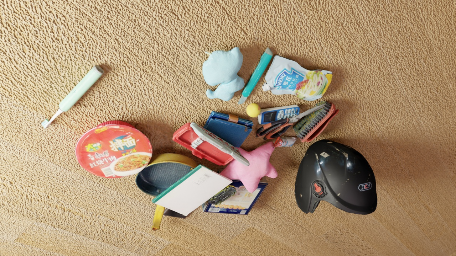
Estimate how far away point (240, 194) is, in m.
1.12
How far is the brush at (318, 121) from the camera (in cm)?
100.3
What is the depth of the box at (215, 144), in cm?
92.2
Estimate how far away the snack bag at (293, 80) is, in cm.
90.3
